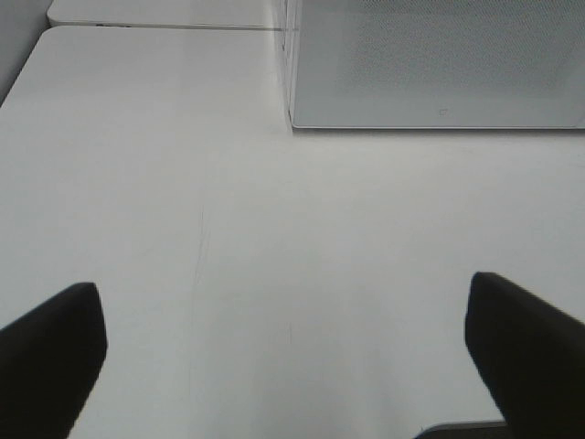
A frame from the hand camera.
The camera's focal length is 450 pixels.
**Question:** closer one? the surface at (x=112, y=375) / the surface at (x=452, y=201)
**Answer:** The surface at (x=112, y=375) is nearer.

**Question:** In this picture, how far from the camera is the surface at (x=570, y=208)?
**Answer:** Close to 48.3 cm.

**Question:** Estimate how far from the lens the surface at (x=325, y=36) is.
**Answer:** The depth is 42.9 cm.

